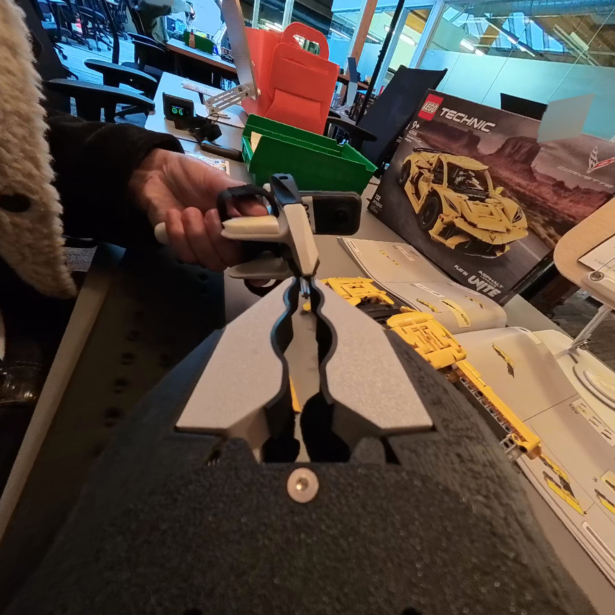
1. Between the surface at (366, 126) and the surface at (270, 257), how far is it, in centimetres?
156.4 cm
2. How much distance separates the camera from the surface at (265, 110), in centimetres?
95.8 cm
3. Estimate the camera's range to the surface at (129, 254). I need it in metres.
0.265 m
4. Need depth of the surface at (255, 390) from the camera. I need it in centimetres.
7.3 cm
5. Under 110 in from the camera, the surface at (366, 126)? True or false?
true
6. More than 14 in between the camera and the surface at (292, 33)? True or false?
true
